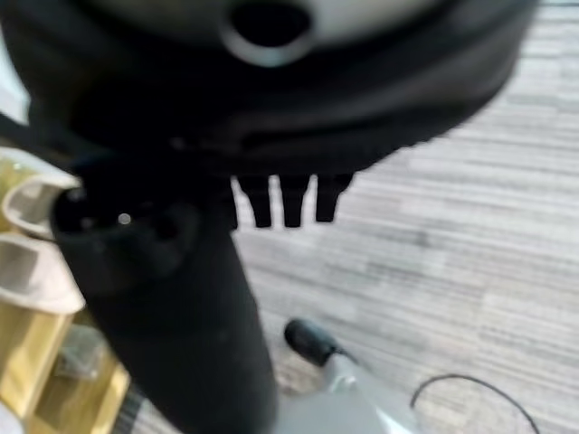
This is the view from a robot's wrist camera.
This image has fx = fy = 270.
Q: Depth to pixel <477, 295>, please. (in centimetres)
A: Somewhere near 49 cm.
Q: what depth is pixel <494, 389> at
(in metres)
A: Maybe 0.44 m.
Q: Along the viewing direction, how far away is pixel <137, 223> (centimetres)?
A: The depth is 6 cm.
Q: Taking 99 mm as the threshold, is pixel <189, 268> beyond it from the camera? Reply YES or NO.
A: NO
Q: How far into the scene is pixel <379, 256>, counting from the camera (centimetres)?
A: Around 56 cm.
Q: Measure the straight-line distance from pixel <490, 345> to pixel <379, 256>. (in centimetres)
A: About 23 cm apart.
